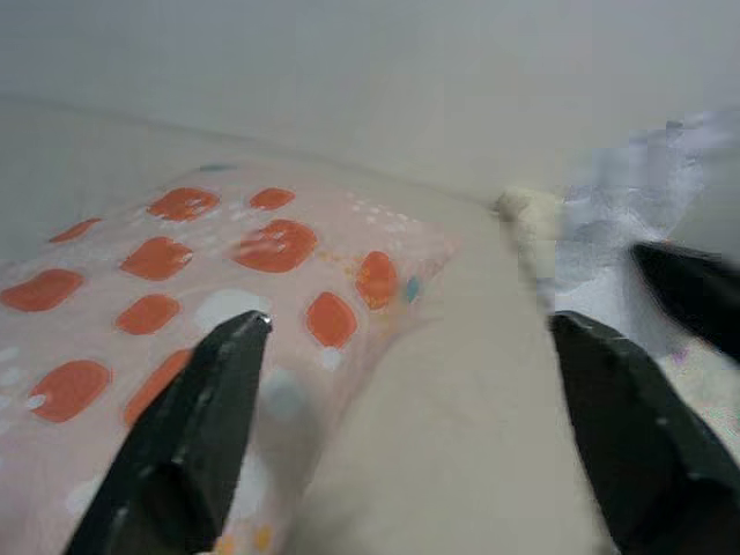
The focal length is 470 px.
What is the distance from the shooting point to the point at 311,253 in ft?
1.621

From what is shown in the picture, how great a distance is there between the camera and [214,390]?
0.259 ft

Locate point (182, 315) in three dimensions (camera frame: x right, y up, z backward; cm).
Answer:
(-16.1, -3.4, -39.8)

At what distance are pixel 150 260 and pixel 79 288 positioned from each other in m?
0.063

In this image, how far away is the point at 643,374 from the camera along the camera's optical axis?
0.262 feet

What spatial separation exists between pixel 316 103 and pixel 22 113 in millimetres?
518

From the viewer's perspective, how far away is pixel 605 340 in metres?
0.090

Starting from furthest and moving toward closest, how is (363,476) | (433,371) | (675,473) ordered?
(433,371), (363,476), (675,473)

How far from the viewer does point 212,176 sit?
58.4 centimetres

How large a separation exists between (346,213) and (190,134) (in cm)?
51.6

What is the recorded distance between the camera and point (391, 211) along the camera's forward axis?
0.620 m

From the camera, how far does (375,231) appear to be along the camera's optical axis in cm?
56.4

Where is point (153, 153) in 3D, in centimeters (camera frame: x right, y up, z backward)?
(-39.6, 21.8, -85.1)

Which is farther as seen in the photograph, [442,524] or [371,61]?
[371,61]

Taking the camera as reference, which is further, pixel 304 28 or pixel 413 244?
pixel 304 28

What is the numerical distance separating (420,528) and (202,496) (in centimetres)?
46.1

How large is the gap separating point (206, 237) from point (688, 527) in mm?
469

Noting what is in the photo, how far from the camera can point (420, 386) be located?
597 mm

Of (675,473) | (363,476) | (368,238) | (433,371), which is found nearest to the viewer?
(675,473)

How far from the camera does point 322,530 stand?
43.3 centimetres

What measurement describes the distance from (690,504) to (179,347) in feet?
1.211

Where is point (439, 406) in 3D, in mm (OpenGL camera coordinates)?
(82, -164, -589)
